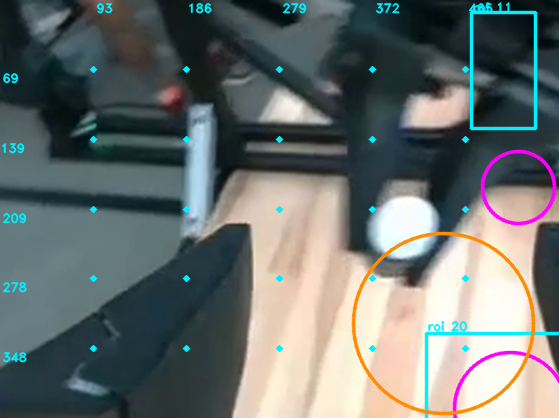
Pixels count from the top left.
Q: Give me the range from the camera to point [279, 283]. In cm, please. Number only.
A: 73.5
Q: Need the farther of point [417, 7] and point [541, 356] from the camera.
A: point [541, 356]
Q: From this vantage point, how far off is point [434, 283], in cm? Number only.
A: 68.8
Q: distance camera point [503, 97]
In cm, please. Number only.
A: 23.9
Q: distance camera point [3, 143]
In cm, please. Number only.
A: 258.9
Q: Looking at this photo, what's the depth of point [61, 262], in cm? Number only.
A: 208.1
